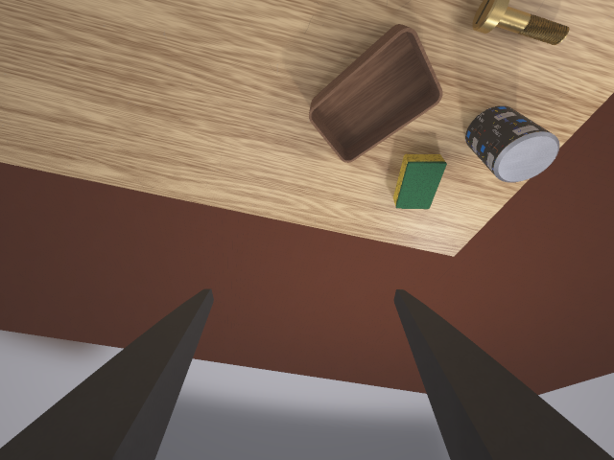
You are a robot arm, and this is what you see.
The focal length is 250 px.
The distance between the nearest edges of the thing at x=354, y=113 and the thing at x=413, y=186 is 3 in.
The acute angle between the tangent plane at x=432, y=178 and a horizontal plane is 0°.
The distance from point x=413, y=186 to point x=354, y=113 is 7 in.
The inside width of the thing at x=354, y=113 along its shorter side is 4 in.
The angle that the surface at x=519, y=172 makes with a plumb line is 90°.
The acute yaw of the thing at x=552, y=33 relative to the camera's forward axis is 81°.
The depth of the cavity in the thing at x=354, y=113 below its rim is 2 in.
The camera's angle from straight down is 43°.
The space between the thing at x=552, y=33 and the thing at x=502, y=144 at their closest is 3 in.
